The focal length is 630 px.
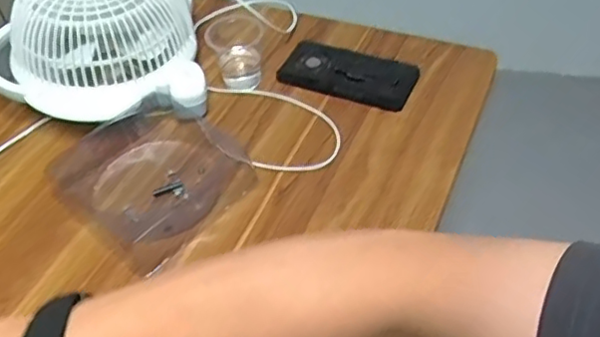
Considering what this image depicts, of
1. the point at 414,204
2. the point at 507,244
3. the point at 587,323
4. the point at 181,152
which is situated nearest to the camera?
the point at 587,323

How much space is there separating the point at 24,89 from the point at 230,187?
286 mm

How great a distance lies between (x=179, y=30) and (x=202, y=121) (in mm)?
139

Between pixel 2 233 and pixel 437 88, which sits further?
pixel 437 88

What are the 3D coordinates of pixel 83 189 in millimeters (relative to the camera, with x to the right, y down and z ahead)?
(-246, 24, 711)

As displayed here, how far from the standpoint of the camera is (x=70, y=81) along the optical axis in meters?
0.729

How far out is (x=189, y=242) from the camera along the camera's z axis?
0.642m

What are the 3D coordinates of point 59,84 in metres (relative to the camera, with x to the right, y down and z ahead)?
(-0.281, -0.098, 0.730)

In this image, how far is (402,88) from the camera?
0.776m

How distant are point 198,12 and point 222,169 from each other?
40.6 cm

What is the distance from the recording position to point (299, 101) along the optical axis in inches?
30.91

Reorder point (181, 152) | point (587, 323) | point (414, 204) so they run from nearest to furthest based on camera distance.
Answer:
point (587, 323), point (414, 204), point (181, 152)

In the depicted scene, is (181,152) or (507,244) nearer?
(507,244)

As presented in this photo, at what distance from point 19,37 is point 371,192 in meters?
0.454

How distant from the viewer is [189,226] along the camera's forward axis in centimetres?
65.1

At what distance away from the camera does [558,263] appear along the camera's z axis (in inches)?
11.00

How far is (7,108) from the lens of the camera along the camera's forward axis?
0.827m

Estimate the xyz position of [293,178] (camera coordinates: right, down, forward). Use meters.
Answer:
(-0.007, 0.012, 0.697)

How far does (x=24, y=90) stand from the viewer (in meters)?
0.744

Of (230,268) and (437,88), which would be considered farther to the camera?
(437,88)

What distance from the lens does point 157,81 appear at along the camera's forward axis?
75.4cm

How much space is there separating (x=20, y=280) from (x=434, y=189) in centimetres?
44.2

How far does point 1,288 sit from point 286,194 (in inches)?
12.11
